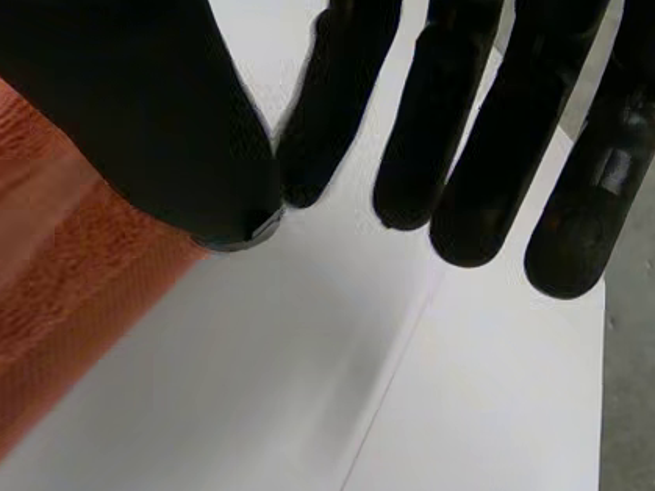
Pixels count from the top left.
What's the z-distance of point (424, 321) from the camera? (in cm)
26.1
Point (288, 476) or point (474, 440): which one is nearer the camera?
point (288, 476)
Less than 60 centimetres from the camera: is that where point (344, 169) is?
yep
